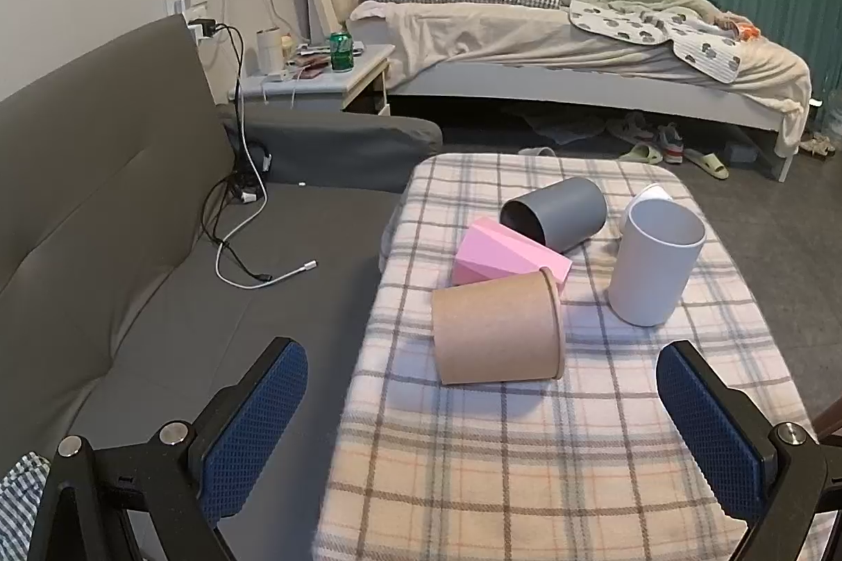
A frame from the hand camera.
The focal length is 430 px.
For a time-of-flight sensor at the lens, would the dark grey cup at (x=563, y=214) or the brown paper cup at (x=498, y=330) return its echo later? Answer the brown paper cup at (x=498, y=330) or the dark grey cup at (x=563, y=214).
Answer:
the dark grey cup
In pixel coordinates where y counts downward from the top row, which of the brown paper cup at (x=498, y=330) or the dark grey cup at (x=563, y=214) has the smaller y value?
Answer:
the dark grey cup
